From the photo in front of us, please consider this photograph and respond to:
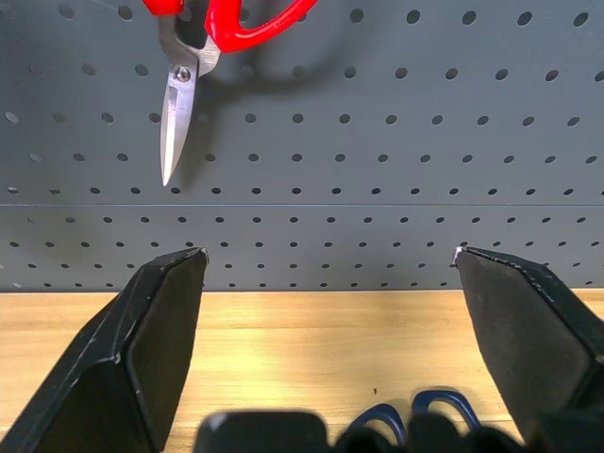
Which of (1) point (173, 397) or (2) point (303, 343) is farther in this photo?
(2) point (303, 343)

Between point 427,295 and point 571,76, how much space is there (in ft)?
0.595

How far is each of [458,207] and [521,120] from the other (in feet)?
0.218

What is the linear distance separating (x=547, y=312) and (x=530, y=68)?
164 millimetres

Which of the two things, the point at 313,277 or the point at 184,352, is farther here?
the point at 313,277

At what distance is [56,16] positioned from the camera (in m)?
0.159

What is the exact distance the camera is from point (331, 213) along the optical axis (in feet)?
0.827

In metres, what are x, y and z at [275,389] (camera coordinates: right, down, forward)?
(-0.018, 0.109, 0.251)

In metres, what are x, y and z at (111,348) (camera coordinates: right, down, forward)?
(-0.031, 0.020, 0.061)

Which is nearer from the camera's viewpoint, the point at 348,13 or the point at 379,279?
the point at 348,13

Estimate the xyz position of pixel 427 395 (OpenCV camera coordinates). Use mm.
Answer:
(78, 105, 230)

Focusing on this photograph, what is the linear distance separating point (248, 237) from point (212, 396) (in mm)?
110

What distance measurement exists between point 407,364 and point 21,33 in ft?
0.946

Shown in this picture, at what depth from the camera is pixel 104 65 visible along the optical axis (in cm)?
17.4

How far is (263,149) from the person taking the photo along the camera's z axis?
0.213 metres

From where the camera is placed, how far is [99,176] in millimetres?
222

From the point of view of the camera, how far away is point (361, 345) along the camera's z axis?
27.4 centimetres

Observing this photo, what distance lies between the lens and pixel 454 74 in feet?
0.607

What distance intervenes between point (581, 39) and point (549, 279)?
16.4 cm

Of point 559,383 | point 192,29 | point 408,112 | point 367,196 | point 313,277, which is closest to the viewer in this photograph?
point 559,383

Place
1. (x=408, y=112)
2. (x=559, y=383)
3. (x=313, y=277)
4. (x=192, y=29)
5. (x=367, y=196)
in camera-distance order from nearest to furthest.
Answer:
(x=559, y=383), (x=192, y=29), (x=408, y=112), (x=367, y=196), (x=313, y=277)

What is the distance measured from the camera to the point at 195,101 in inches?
7.43

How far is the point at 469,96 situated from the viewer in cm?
19.4
